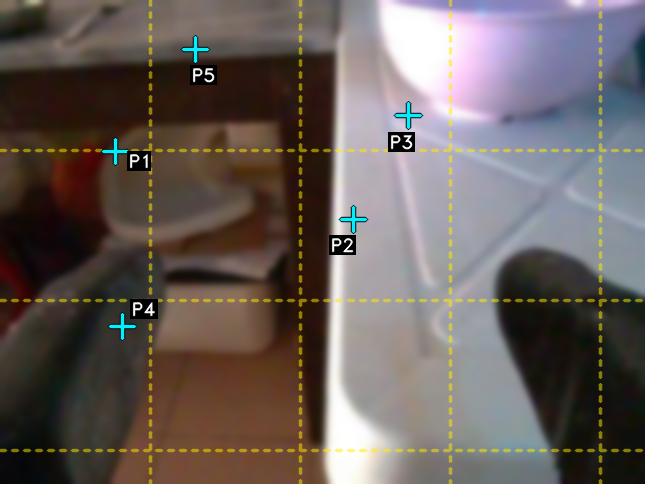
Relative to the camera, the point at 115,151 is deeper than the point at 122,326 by 106.5cm.
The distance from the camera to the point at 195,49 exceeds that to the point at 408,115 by 17.4cm.
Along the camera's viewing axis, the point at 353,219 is 22.9cm out.
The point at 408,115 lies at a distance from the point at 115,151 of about 97.5cm.
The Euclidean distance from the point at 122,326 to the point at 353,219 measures 15.8cm.
